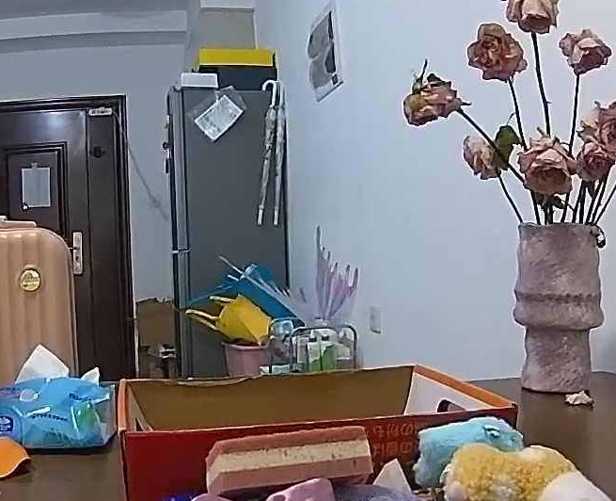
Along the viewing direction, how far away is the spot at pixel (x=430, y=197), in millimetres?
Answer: 1910 mm
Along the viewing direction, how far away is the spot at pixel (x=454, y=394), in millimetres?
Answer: 675 mm
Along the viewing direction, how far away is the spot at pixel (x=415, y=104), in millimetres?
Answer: 821 mm
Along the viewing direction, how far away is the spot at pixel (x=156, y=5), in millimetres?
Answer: 4580 mm
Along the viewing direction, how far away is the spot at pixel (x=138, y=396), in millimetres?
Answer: 709 mm
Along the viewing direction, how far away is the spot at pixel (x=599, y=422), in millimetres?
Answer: 780 mm
